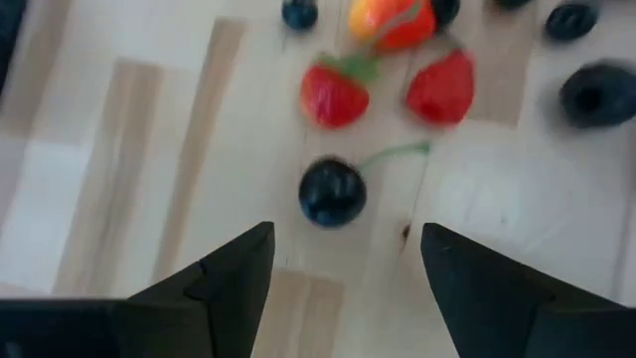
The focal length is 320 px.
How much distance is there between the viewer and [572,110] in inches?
4.50

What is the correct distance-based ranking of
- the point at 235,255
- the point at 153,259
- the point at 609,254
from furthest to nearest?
the point at 153,259, the point at 609,254, the point at 235,255

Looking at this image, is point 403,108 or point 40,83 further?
point 40,83

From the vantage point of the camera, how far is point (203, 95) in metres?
0.143

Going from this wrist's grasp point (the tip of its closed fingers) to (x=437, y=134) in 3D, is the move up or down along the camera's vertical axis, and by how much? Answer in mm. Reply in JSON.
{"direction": "up", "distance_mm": 37}

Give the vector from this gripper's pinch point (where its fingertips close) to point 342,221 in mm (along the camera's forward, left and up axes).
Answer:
(11, 2, 3)

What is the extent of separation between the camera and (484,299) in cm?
7.3

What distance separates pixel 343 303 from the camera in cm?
12.7

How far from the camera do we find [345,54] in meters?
0.135

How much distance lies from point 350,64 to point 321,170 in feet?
0.149

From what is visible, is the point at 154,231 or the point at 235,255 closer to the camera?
the point at 235,255

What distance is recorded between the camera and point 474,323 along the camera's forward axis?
0.077 meters

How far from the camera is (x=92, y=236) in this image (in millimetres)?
144

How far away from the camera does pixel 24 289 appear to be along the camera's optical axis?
5.77 inches

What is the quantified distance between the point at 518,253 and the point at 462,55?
0.248ft

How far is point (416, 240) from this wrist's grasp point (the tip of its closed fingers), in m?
0.032

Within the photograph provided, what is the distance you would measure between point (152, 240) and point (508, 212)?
0.478ft

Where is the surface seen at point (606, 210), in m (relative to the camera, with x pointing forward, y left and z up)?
(0.117, -0.105, -0.011)

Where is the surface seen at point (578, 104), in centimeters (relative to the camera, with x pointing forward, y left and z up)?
(11.2, -9.1, 2.7)

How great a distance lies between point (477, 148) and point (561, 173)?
0.031m

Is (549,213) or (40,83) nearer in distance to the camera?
(549,213)

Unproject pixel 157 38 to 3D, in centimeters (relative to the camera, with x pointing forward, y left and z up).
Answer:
(14.8, 7.5, 6.6)

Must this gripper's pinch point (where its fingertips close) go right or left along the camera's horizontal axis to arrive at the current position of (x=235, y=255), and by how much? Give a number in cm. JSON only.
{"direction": "left", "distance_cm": 3.1}

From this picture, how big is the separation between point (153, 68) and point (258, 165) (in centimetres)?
6.9

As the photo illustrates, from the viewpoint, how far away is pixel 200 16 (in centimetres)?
14.6

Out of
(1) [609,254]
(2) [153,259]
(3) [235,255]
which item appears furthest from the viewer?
(2) [153,259]

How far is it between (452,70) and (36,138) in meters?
0.187
